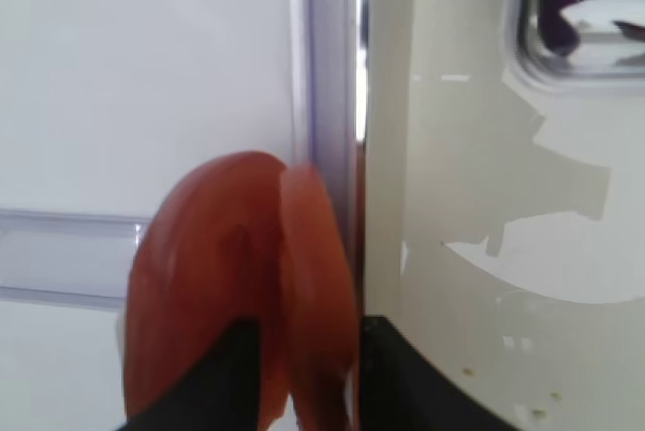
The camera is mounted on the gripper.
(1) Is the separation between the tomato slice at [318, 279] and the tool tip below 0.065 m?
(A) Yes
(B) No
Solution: A
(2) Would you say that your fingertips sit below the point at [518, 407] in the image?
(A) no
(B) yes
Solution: A
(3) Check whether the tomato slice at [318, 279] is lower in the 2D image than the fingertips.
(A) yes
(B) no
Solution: B
